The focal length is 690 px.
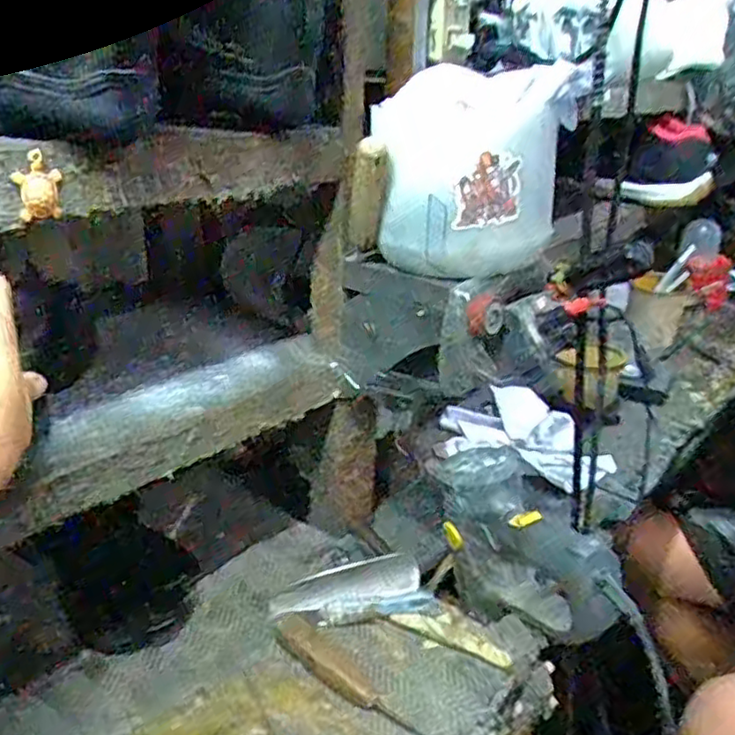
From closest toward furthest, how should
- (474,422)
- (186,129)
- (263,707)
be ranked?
(263,707), (186,129), (474,422)

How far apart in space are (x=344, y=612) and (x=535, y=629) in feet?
0.55

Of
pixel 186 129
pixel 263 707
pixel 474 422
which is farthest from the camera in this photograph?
pixel 474 422

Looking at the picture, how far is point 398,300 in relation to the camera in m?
0.56

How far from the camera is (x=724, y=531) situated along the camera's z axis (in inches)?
35.91

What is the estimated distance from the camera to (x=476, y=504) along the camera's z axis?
0.61 metres

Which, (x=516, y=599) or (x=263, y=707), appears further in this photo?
(x=516, y=599)

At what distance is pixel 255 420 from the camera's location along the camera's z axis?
577mm

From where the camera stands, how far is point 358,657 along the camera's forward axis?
55.1 centimetres

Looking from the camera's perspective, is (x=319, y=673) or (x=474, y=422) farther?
(x=474, y=422)

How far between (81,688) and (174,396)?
0.23 meters

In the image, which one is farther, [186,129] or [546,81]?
[186,129]

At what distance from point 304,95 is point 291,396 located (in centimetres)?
24.5

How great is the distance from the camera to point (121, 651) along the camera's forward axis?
55.5 cm

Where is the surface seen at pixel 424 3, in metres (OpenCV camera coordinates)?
(0.046, -0.292, 0.559)

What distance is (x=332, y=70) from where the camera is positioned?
21.05 inches

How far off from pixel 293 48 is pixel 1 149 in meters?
0.26

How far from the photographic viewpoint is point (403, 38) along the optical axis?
1.837ft

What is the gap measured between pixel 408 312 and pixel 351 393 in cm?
10.5

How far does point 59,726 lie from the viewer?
487 mm

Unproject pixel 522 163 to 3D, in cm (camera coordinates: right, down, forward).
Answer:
(11.2, -14.7, 50.2)

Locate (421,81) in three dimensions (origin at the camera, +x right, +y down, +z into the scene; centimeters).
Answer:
(4.1, -21.8, 53.1)

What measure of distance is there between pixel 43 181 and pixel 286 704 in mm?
392
